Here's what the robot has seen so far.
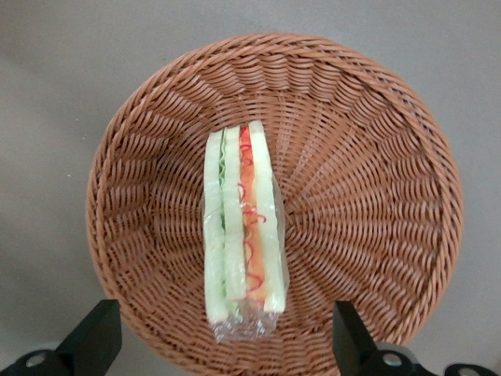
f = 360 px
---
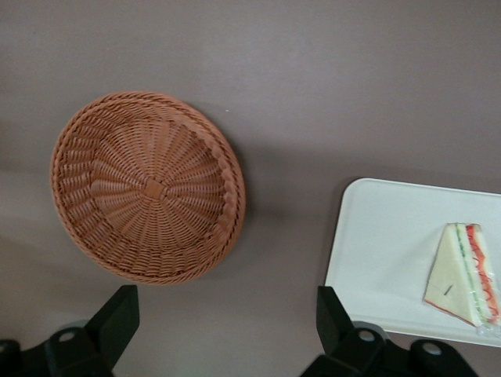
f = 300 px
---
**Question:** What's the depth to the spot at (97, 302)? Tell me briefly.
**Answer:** Approximately 0.569 m.

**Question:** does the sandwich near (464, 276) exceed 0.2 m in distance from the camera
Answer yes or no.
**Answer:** yes

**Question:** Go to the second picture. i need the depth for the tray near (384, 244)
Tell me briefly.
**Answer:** Somewhere near 0.490 m.

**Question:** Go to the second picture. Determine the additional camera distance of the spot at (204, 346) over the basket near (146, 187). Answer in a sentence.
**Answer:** It's 0.093 m farther away.

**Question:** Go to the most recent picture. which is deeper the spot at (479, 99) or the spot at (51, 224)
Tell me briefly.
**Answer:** The spot at (51, 224), I'd say.

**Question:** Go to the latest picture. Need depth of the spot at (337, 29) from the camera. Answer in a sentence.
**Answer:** Its depth is about 0.411 m.

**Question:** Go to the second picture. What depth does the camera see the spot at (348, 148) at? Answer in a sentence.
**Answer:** The camera is 0.453 m from the spot at (348, 148).

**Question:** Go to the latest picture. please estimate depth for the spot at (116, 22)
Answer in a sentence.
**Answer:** The spot at (116, 22) sits about 0.429 m away.

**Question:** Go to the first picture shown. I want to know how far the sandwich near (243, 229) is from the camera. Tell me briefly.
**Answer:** 0.237 m.

